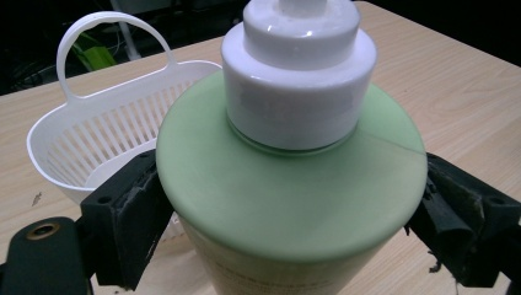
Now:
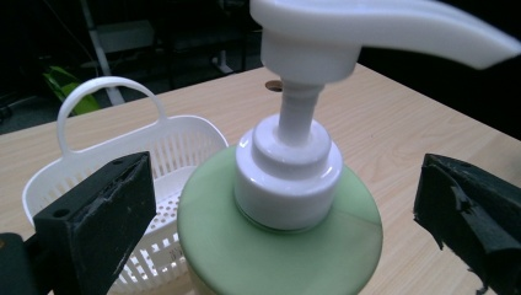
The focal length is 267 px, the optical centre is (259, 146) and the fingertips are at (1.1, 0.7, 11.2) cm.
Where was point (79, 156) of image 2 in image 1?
[84, 102]
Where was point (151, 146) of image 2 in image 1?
[162, 96]
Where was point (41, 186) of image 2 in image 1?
[47, 132]
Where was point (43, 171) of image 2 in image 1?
[47, 117]
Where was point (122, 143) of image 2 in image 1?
[129, 89]
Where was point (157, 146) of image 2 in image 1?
[168, 96]
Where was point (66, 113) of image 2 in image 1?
[65, 52]
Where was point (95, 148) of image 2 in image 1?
[100, 93]
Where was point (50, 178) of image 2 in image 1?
[57, 125]
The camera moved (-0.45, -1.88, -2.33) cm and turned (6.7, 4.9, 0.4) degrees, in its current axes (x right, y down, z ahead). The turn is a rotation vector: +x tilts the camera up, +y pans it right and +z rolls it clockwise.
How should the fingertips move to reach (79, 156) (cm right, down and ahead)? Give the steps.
Same point in image 1: (84, 102)
Lens distortion: small
With the camera's turn undone = (84, 102) rotated by (-6.7, -4.9, -0.4) degrees = (52, 133)
Shift in x = 52 - 79 = -27 px
Pixels from centre = 52 - 259 = -207 px
Depth = (focal length * move right - pixels from centre * move ahead) / shift = (267 * (-0.45) - (-207) * (-2.33)) / (-27) = (-120.15 - 482.31) / (-27) = -602.46 / (-27) = 22.3 cm
Right of the camera ≈ -15.2 cm
Down from the camera ≈ 0.8 cm
Offset = (right, down, depth) - fingertips = (-15.2, 0.8, 22.3) - (1.1, 0.7, 11.2) = (-16.3, 0.1, 11.1) cm
Would closing now pinch that exact spot? no
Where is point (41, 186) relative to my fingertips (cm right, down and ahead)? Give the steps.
Same point in image 1: (47, 132)
Lens distortion: small
With the camera's turn undone = (47, 132) rotated by (-6.7, -4.9, -0.4) degrees = (7, 165)
Shift in x = 7 - 41 = -34 px
Pixels from centre = 7 - 259 = -252 px
Depth = (focal length * move right - pixels from centre * move ahead) / shift = (267 * (-0.45) - (-252) * (-2.33)) / (-34) = (-120.15 - 587.16) / (-34) = -707.31 / (-34) = 20.8 cm
Right of the camera ≈ -17.2 cm
Down from the camera ≈ 3.1 cm
Offset = (right, down, depth) - fingertips = (-17.2, 3.1, 20.8) - (1.1, 0.7, 11.2) = (-18.3, 2.4, 9.6) cm
Would closing now pinch that exact spot? no
